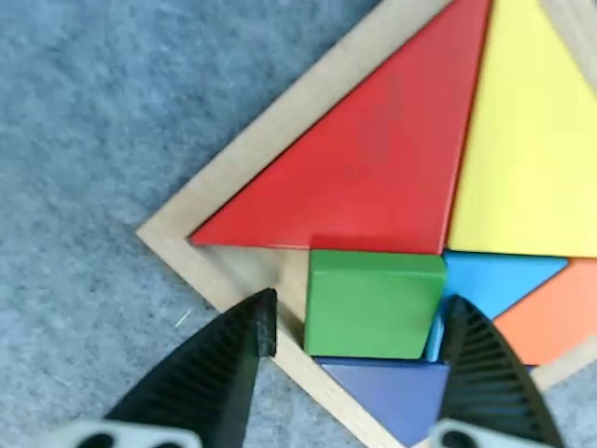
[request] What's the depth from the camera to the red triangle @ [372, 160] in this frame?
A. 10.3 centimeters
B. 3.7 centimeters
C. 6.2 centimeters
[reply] A.
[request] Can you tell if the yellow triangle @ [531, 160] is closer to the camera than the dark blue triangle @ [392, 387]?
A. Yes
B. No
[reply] A.
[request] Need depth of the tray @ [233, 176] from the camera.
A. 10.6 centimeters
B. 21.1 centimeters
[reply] A.
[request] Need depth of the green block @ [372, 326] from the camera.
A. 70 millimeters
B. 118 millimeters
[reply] B.
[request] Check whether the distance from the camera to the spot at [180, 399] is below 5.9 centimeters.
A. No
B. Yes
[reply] A.
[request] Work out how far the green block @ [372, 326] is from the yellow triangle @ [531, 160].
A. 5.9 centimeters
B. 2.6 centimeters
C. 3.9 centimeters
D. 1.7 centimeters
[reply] A.
